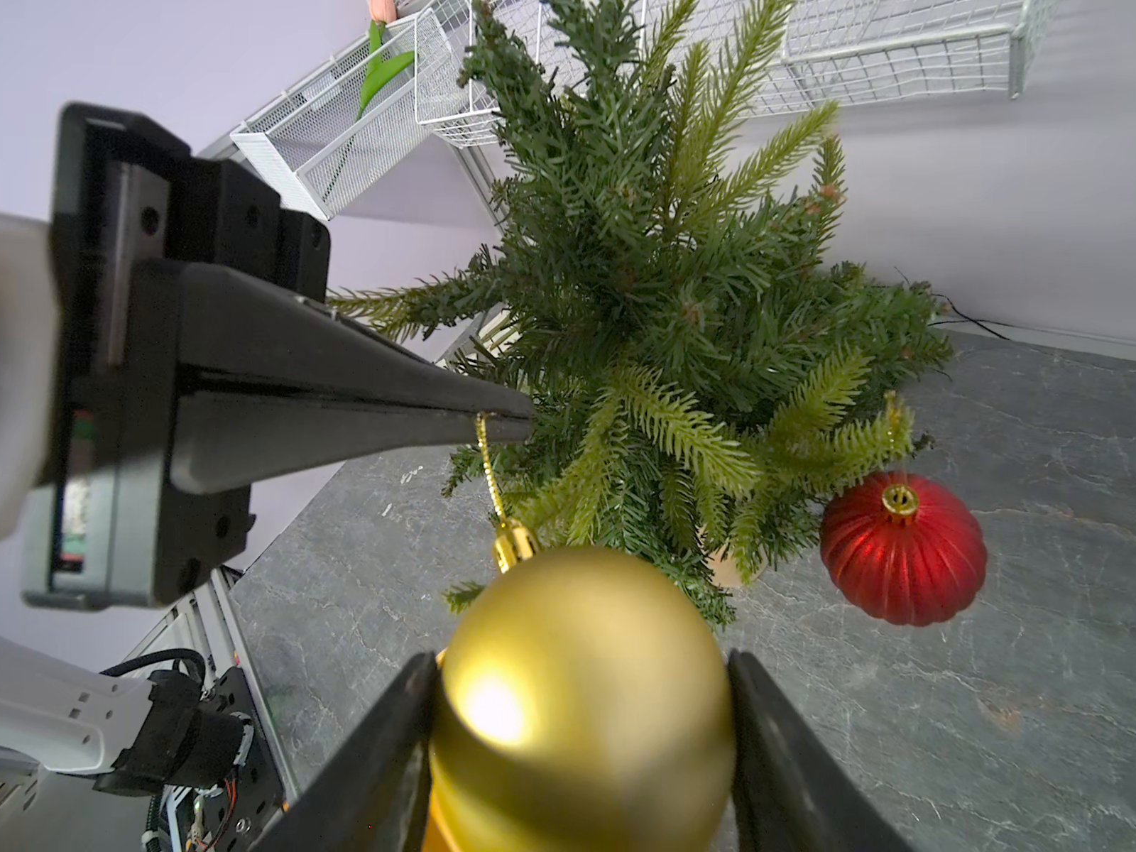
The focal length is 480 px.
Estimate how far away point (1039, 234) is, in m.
0.393
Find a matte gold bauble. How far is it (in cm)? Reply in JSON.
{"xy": [582, 750], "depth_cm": 6.8}
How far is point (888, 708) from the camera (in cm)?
32.7
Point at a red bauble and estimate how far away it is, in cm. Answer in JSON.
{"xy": [904, 554], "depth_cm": 17.3}
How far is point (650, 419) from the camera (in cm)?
19.8
